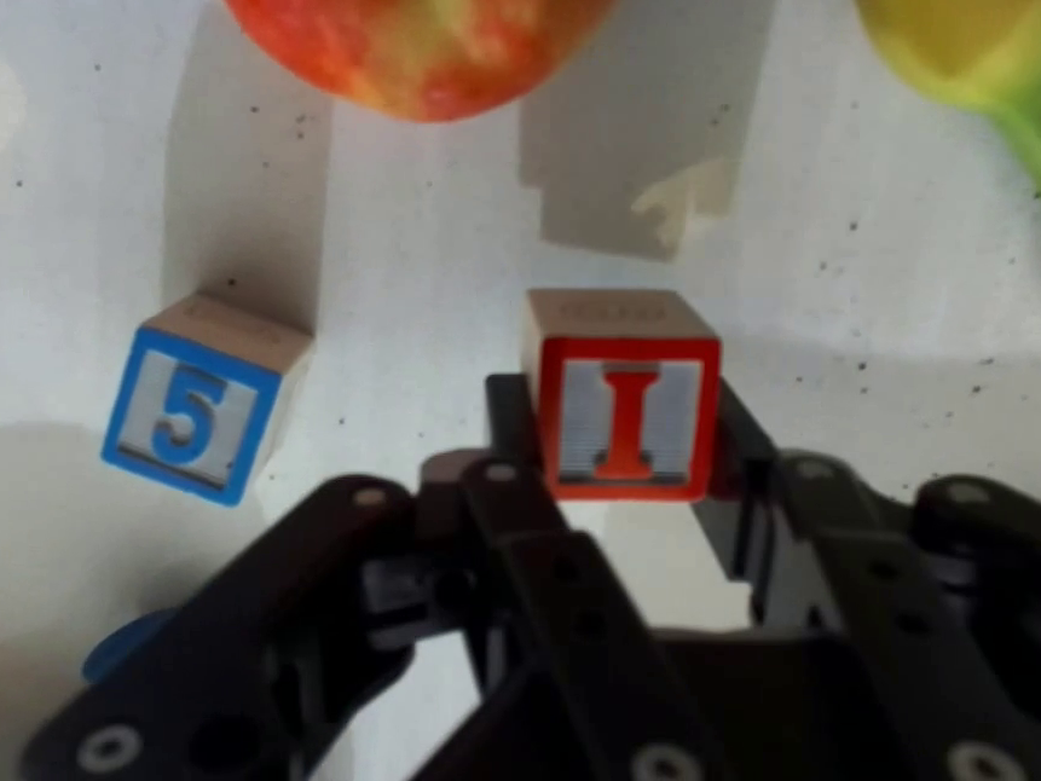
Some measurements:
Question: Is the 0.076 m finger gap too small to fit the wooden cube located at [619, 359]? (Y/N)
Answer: N

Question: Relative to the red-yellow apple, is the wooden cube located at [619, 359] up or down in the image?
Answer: down

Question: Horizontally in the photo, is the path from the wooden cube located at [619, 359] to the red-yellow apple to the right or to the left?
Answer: left

